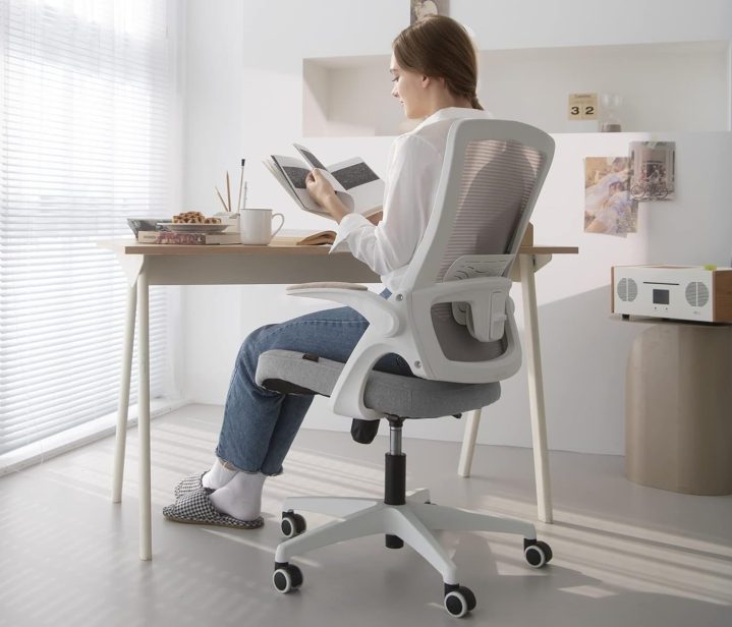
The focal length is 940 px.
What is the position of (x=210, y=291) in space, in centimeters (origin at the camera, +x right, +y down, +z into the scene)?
(-72, -10, 433)

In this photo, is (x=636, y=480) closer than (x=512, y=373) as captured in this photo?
No

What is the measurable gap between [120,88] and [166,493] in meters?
1.80

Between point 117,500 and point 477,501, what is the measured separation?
1075 mm

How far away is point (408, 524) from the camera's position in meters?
2.16

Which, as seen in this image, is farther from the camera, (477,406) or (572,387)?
(572,387)

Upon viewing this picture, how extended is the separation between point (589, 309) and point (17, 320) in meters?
2.07

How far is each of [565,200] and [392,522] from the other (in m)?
1.75

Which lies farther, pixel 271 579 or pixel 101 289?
pixel 101 289

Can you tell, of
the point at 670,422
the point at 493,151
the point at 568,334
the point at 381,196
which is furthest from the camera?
the point at 568,334

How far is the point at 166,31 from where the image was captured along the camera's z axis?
4.14 m

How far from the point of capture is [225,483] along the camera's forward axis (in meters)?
2.53

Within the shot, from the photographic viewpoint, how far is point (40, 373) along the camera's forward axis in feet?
11.1

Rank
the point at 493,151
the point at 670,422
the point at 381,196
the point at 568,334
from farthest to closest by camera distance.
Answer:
the point at 568,334
the point at 670,422
the point at 381,196
the point at 493,151

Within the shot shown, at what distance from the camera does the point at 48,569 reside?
2.23 m

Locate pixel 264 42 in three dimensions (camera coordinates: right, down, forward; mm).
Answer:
(-417, -1110, 3842)

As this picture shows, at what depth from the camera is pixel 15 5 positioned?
316 centimetres

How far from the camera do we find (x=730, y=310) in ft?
9.50

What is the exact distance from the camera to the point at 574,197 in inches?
138

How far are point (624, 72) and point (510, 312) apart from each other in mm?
1940

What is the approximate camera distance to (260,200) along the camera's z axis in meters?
3.88

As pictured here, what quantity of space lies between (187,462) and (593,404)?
59.6 inches

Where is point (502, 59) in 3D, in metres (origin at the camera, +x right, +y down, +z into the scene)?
(0.55, -1.02, 3.78)
